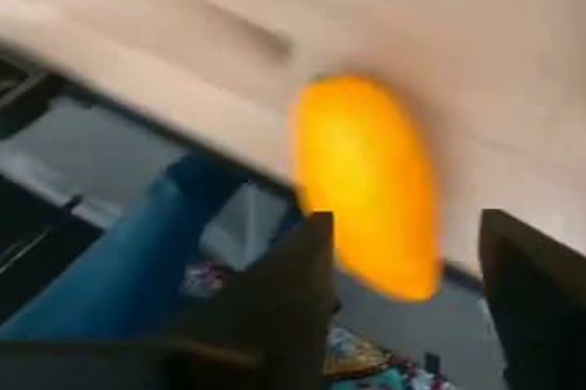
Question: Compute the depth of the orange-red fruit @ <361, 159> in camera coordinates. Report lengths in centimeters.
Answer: 20.7

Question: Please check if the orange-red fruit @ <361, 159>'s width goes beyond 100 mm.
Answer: no

